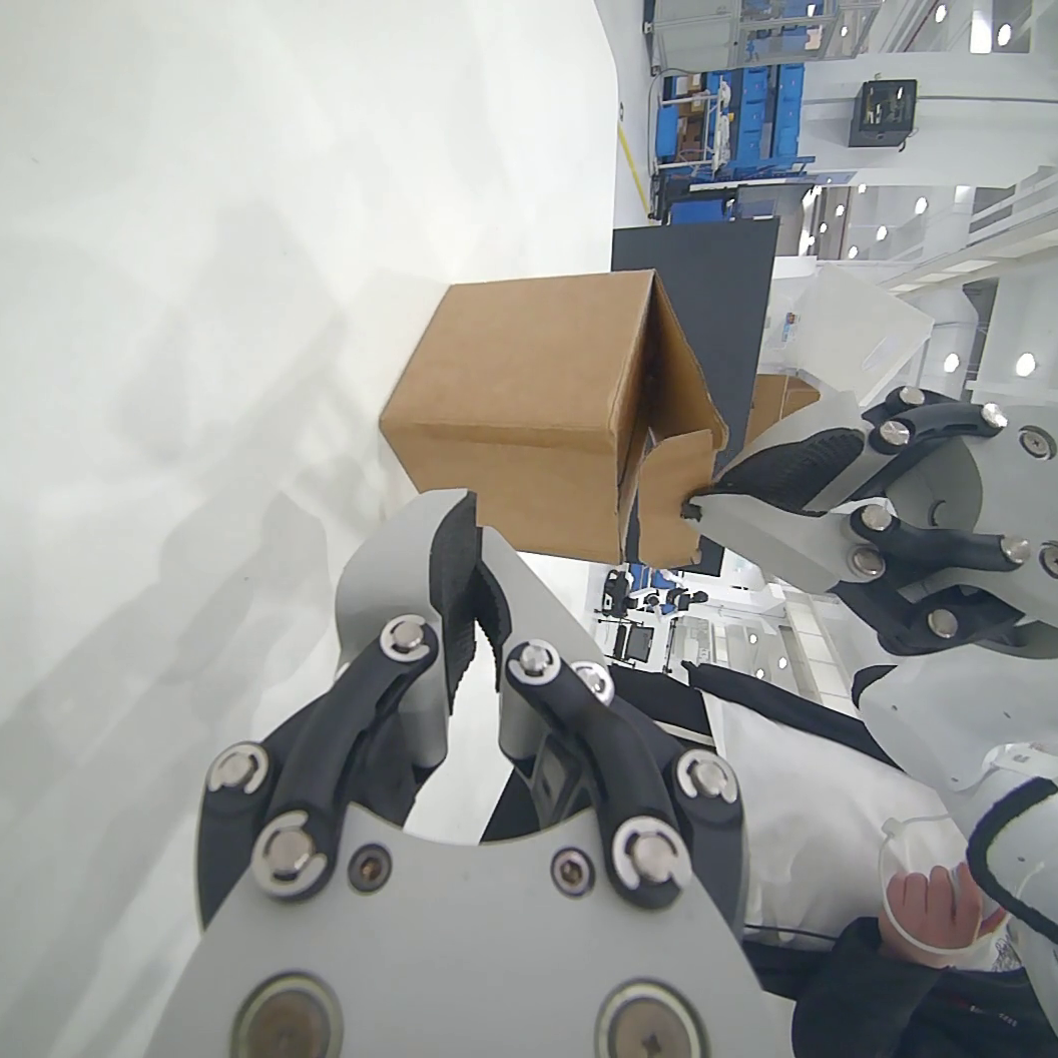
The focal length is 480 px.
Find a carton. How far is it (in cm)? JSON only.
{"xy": [525, 403], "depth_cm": 15.4}
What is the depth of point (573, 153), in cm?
33.6
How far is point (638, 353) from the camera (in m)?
0.164
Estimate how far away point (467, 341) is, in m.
0.179
